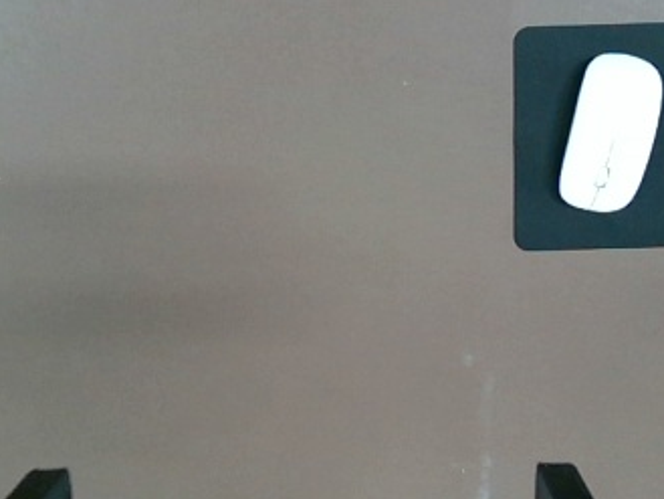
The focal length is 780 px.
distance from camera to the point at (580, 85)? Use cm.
That's 54.7 centimetres.
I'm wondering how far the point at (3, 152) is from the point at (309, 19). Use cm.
Around 24.8 centimetres, point to point.
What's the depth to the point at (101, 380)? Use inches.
Close to 24.6 inches.
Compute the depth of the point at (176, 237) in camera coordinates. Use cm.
About 59.2 centimetres.
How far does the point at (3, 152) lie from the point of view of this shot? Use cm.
It's about 58.2 centimetres away.
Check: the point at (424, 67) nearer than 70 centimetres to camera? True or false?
True.
